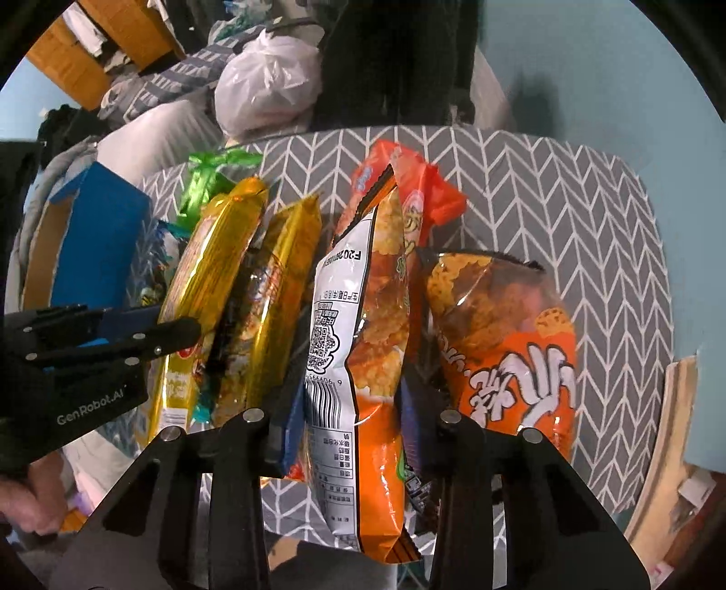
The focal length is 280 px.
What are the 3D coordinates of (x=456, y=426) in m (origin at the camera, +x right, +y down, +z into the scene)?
(0.031, 0.039, 0.072)

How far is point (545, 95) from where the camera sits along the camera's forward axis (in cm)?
34.2

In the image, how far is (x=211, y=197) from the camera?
200 mm

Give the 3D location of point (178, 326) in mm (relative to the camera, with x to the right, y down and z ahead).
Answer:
(-92, 17, 129)

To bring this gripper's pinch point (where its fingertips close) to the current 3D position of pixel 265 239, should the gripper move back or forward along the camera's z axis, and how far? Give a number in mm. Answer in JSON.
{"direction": "forward", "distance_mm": 62}

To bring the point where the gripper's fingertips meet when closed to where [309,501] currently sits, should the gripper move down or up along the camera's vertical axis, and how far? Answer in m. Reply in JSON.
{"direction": "down", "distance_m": 0.135}

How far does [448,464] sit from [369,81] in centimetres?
65.6

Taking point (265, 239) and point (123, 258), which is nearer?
point (265, 239)

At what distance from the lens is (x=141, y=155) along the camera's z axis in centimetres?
75.4

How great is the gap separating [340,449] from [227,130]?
0.650 meters

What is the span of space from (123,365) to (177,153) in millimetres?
1161

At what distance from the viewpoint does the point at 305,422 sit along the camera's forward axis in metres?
0.095

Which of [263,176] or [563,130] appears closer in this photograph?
[263,176]

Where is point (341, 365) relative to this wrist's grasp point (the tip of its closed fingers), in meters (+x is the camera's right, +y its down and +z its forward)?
(-0.004, -0.011, -0.032)

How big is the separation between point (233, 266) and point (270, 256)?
3.3cm

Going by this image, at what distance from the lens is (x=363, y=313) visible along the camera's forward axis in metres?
0.100

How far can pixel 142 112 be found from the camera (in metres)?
1.096

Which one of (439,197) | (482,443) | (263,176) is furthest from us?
(263,176)

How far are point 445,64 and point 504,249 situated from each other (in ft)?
1.173

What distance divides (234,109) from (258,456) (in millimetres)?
615

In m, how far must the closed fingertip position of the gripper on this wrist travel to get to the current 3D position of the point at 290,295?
0.077

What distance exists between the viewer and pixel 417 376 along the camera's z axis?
0.100m

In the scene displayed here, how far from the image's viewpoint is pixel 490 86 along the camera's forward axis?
2.006 ft

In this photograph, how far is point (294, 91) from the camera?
0.457 metres

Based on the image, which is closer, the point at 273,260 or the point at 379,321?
the point at 379,321

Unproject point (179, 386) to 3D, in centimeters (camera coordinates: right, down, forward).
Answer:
(-9.6, 5.2, 13.0)

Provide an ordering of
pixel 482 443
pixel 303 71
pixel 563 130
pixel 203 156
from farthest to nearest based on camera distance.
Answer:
pixel 303 71
pixel 563 130
pixel 203 156
pixel 482 443
